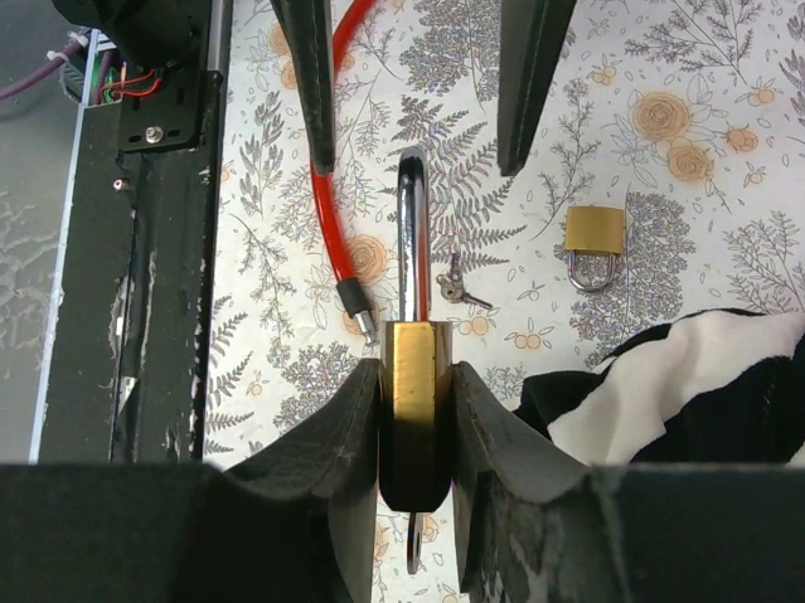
<question>depth of the padlock near (593,222)</question>
<answer>36.0 cm</answer>
<question>Give the depth of the black-and-white cloth near (735,385) relative to the camera.</question>
<answer>25.5 cm</answer>
<question>Tell me the width of the padlock near (593,222) in the real world.</question>
<answer>3.7 cm</answer>
<question>How long is the padlock near (593,222) in actual size?</question>
<answer>5.6 cm</answer>
